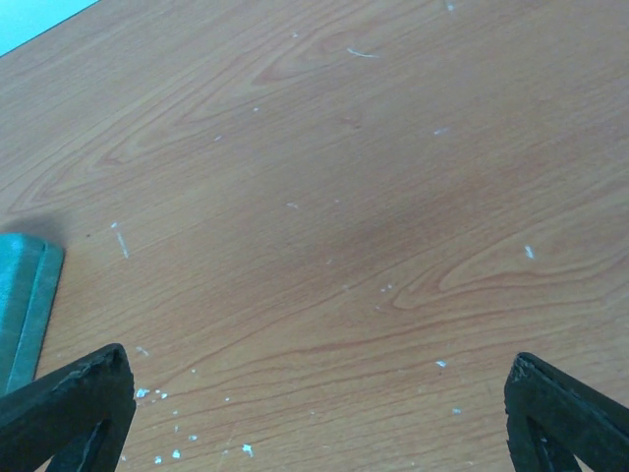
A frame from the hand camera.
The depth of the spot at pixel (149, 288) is 26.2 cm.
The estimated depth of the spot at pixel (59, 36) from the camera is 38.5 cm.
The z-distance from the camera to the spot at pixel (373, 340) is 21.1 cm.
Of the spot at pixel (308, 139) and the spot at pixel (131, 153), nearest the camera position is the spot at pixel (308, 139).
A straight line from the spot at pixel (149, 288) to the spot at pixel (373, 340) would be 15.5 cm long.
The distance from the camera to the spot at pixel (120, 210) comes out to 29.1 cm.
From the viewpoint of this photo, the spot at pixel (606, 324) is 18.3 cm away.
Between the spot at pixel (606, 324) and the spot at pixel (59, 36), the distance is 50.8 cm.
